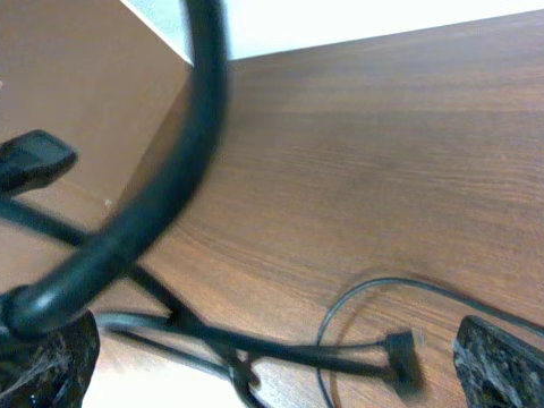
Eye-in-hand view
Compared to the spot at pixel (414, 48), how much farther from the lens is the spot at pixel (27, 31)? About 8.4 in.
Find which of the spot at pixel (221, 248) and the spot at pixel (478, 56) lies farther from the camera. The spot at pixel (221, 248).
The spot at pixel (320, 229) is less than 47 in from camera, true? Yes.
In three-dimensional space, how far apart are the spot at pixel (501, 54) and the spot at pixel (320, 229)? About 12.1 in.
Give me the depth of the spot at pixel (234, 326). About 19.9 in.
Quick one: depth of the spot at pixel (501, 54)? About 17.1 in.
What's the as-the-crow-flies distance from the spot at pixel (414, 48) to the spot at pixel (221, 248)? About 16.5 in.
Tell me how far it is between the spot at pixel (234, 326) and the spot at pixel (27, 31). About 28.2 in.
